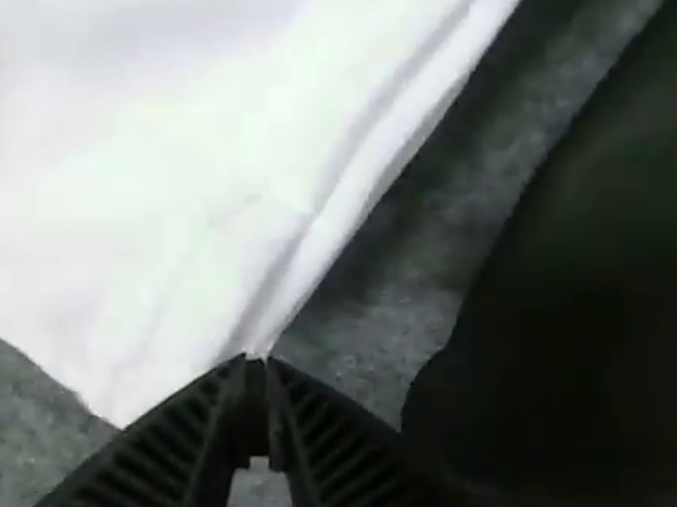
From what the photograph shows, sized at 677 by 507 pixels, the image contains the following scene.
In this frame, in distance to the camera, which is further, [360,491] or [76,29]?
[76,29]

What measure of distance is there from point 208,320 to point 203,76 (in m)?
0.05

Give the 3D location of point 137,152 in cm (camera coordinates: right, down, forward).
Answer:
(-4.0, -2.0, 14.1)

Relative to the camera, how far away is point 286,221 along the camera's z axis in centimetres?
13.3

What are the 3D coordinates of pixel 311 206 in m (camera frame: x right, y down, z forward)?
(-0.005, -0.009, 0.131)

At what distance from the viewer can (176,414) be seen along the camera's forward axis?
10.9 cm

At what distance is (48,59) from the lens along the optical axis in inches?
5.29

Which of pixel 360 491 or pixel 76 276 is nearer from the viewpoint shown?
pixel 360 491

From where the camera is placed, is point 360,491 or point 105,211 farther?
point 105,211

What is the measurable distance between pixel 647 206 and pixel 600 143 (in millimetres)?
14

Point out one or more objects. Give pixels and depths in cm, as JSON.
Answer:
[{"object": "dark shirt", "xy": [636, 292], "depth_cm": 13.2}, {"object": "white shirt", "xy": [129, 130], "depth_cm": 14.0}]

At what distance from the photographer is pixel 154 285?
5.72 inches

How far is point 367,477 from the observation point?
0.10 metres

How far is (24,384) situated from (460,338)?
0.10 metres

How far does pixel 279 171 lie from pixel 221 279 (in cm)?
2.4

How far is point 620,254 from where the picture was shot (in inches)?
5.13

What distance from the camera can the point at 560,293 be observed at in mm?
137

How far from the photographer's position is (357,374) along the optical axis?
16.4 centimetres
